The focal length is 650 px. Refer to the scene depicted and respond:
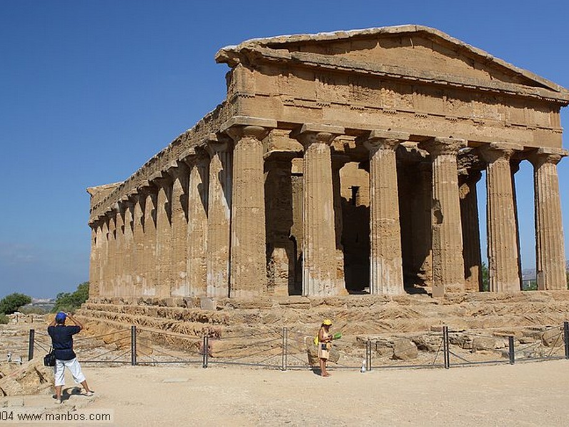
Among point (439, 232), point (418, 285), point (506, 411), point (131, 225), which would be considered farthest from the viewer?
point (131, 225)

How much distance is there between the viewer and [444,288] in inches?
865

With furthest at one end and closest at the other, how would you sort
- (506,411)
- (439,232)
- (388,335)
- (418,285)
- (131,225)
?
1. (131,225)
2. (418,285)
3. (439,232)
4. (388,335)
5. (506,411)

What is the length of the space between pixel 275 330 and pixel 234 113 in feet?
22.4

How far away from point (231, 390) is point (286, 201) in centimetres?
1394

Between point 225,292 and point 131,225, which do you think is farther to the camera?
point 131,225

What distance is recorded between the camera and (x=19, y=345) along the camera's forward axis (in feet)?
79.4

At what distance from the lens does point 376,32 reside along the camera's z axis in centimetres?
2188

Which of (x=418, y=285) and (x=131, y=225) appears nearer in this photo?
(x=418, y=285)

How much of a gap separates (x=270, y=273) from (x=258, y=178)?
5552mm

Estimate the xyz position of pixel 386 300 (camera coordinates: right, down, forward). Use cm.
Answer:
(324, 278, 2063)

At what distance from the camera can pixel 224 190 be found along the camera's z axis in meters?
22.1

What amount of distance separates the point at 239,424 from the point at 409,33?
56.3 feet

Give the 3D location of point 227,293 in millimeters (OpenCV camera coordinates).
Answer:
(-1865, 2633, 21280)

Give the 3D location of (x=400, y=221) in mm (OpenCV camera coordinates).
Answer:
(5048, 367, 28136)

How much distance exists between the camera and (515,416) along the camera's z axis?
9608 mm

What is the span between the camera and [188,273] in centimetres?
2414

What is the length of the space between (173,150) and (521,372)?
17536mm

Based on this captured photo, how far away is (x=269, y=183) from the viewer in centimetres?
2488

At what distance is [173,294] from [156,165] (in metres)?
7.18

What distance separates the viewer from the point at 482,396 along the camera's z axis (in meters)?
11.2

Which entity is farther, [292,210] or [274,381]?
[292,210]

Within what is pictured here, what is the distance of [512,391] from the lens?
38.2ft
